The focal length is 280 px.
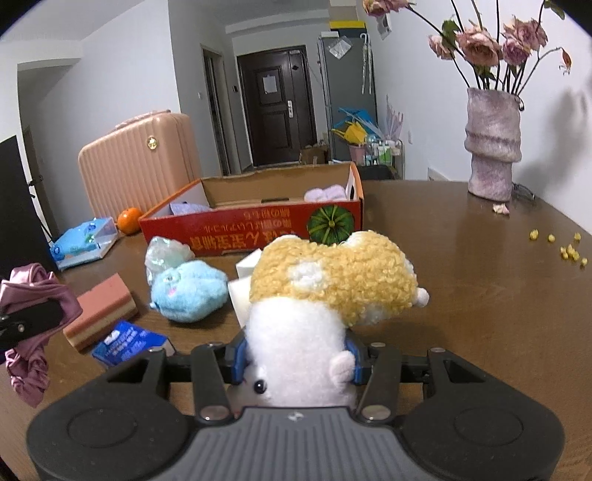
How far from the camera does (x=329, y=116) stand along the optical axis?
267.8cm

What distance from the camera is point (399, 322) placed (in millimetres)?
238

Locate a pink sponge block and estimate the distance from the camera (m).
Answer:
(100,310), 0.251 m

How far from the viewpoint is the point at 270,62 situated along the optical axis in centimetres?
371.5

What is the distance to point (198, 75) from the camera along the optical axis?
2.566 meters

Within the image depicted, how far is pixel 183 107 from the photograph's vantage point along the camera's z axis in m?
2.362

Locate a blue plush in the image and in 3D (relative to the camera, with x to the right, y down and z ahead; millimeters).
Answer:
[189, 288], at (-107, 21, 260)

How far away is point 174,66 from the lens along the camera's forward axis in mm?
2017

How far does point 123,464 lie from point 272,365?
0.070m

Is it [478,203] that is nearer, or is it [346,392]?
[346,392]

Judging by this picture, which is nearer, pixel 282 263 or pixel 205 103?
pixel 282 263

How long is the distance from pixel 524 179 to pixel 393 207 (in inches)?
19.36

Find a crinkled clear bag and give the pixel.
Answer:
(167,253)

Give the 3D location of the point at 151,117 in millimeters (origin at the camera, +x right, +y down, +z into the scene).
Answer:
(-312, -322, 468)

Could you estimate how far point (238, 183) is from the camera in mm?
554

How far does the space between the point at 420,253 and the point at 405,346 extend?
0.161 metres

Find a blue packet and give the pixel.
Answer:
(130, 342)

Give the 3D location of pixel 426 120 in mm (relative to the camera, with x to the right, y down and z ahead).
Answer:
(740, -839, 1291)

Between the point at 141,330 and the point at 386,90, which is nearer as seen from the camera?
the point at 141,330

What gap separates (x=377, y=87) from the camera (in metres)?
2.308

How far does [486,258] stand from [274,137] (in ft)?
15.675
